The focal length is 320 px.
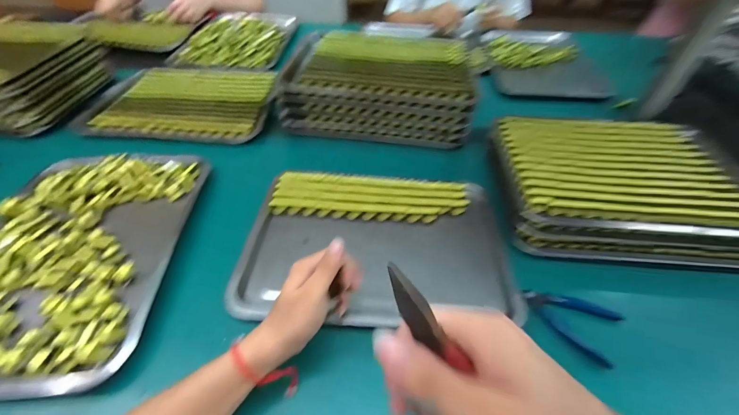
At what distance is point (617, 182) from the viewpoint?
491mm

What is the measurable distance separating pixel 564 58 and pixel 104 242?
1191 mm

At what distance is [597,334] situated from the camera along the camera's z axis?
44.7 cm

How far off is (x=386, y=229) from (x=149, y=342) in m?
0.338

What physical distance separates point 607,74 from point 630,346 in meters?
0.804

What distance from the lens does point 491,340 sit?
6.09 inches

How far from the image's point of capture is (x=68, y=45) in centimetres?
69.6

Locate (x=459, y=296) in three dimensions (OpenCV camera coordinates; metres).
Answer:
(0.121, 0.119, 0.427)

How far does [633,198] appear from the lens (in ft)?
1.538

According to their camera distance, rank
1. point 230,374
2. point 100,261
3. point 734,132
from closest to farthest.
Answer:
point 230,374
point 100,261
point 734,132

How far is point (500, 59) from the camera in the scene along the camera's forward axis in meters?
0.933

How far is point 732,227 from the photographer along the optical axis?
443 millimetres

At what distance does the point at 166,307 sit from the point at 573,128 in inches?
28.74

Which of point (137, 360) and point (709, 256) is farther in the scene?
point (709, 256)

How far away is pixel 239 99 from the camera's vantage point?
28.78 inches

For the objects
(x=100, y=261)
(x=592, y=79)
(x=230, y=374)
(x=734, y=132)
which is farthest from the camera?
(x=592, y=79)

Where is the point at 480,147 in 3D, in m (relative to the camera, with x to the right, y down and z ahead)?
(0.225, -0.122, 0.644)

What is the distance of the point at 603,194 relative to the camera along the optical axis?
0.474 m

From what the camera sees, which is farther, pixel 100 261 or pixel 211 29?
pixel 211 29

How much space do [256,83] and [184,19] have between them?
0.582 metres

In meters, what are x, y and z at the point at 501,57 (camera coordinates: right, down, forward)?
(0.390, -0.442, 0.936)

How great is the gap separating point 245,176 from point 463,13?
33.46 inches

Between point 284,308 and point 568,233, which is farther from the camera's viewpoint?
point 568,233
